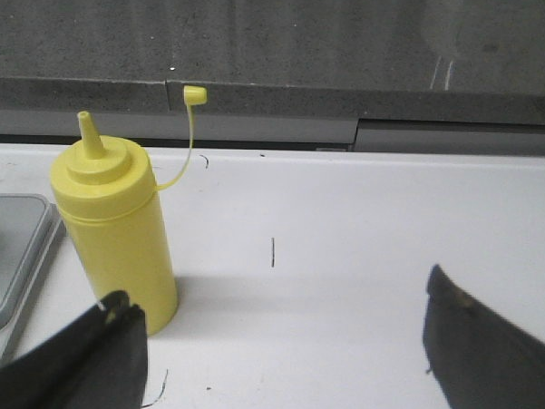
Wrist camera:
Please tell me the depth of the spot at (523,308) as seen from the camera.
About 41.0 centimetres
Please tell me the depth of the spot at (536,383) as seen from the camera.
About 7.0 centimetres
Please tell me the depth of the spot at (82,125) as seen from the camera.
About 25.7 centimetres
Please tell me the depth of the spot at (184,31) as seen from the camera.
About 59.0 centimetres
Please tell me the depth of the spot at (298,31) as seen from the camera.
About 60.4 centimetres
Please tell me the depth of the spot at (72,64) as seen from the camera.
About 51.2 centimetres
